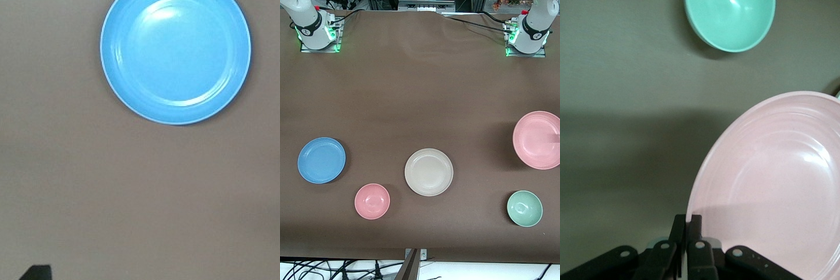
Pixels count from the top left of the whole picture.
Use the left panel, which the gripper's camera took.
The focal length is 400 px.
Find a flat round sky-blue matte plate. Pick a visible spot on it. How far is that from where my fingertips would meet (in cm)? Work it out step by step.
Where the fingertips would meet: pixel (173, 277), depth ≈ 16.4 cm
Flat round sky-blue matte plate: pixel (175, 47), depth ≈ 53.9 cm
Ahead = object depth - fingertip depth = 53.9 - 16.4 = 37.5 cm
Right of the fingertips ≈ -2.1 cm
Down from the fingertips ≈ -17.4 cm
Total distance = sqrt(ahead^2 + right^2 + down^2) = sqrt(37.5^2 + (-2.1)^2 + (-17.4)^2) = 41.4 cm
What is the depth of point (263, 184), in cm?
58.1
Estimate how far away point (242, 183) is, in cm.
58.2
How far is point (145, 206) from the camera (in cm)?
59.7
